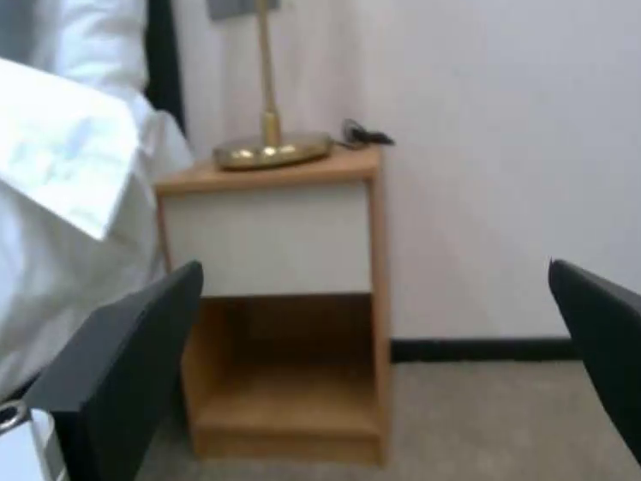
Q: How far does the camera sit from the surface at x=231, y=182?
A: About 28 inches
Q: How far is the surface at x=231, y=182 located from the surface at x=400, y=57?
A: About 18 inches
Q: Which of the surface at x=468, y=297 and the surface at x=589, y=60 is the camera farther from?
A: The surface at x=468, y=297
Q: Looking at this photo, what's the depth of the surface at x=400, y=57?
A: About 37 inches
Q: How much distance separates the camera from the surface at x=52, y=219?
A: About 21 inches
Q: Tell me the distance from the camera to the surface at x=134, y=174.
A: About 22 inches
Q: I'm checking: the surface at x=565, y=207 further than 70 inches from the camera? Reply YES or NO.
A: NO
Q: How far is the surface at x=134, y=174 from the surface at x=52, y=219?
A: About 4 inches
